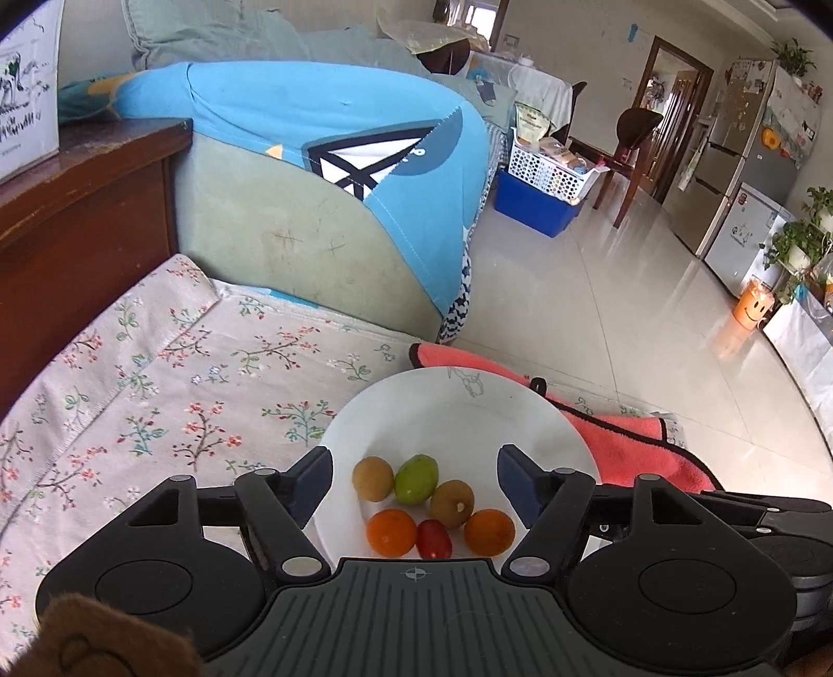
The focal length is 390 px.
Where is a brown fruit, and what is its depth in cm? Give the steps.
Location: (452, 501)
Edges: (439, 521), (467, 483)
Span in the image = sqrt((467 - 439)^2 + (521 - 483)^2) = 47 px
Actual span: about 3.0 cm
Distance from the camera = focal length * actual span / span in the image = 390 * 3.0 / 47 = 24.9 cm
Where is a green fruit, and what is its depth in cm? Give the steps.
Location: (417, 476)
Edges: (416, 454), (416, 503)
Span in the image = 503 - 454 = 49 px
Actual span: about 3.2 cm
Distance from the camera = focal length * actual span / span in the image = 390 * 3.2 / 49 = 25.5 cm
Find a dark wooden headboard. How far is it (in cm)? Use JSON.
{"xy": [102, 203], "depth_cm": 23.4}
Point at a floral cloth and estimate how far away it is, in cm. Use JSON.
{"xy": [212, 381], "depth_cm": 29.4}
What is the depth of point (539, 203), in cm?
159.2
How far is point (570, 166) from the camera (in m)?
1.41
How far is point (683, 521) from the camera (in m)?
0.07
